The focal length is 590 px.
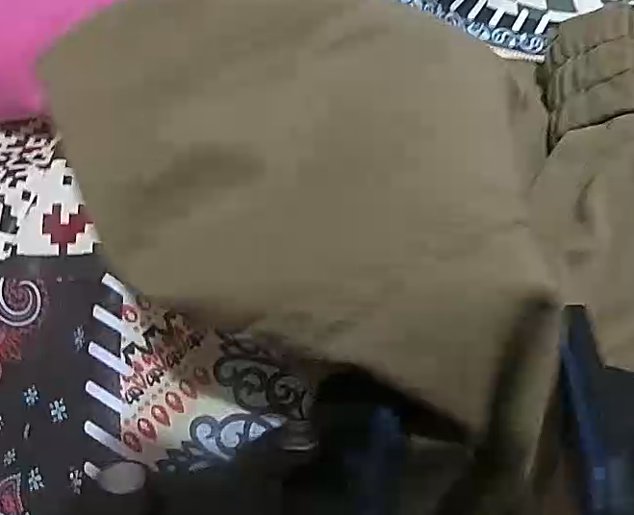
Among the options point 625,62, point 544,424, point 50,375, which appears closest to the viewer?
point 544,424

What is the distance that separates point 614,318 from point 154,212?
9.6 cm

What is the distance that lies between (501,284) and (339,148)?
37 mm

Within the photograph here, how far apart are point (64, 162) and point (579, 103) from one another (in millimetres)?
165

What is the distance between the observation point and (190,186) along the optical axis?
10.9 centimetres

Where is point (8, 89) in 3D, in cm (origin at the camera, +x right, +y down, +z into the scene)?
(-13.0, -6.0, 21.1)

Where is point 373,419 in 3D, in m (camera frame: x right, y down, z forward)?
(0.008, 0.026, 0.091)

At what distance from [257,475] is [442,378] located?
3.7 centimetres

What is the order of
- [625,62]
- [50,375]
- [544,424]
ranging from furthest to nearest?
[50,375] → [625,62] → [544,424]

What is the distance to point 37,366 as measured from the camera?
17.1cm

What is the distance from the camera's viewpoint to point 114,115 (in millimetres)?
113

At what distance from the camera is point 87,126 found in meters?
0.12

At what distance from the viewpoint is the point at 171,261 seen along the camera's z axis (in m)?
0.11

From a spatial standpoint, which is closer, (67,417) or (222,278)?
(222,278)

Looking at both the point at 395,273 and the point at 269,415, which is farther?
the point at 269,415

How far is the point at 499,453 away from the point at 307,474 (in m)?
0.04

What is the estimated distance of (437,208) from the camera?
0.10 meters

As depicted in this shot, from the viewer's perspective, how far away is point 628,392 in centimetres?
8.4

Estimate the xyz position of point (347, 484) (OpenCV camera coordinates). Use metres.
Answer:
(0.003, 0.032, 0.079)

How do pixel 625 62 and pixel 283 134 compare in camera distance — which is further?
pixel 625 62

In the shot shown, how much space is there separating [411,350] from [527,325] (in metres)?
0.02

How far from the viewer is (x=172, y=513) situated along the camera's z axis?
0.08 meters

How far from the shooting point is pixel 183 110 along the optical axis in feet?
0.36
